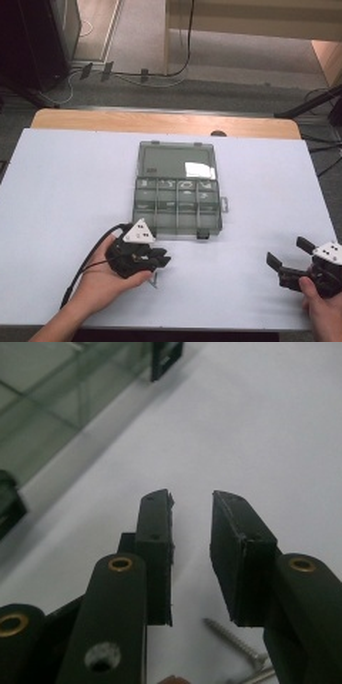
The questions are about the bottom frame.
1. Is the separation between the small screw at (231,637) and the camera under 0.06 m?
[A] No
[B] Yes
[A]
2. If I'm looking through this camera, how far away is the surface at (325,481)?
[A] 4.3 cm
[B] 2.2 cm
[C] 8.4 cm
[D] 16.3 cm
[D]
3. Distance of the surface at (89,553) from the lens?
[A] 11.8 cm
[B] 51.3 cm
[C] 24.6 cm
[A]
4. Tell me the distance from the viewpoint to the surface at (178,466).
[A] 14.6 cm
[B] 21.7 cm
[A]
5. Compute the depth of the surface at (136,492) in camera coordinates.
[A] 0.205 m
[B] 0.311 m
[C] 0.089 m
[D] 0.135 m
[D]
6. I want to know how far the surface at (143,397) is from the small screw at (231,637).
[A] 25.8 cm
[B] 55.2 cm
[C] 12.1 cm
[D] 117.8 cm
[C]
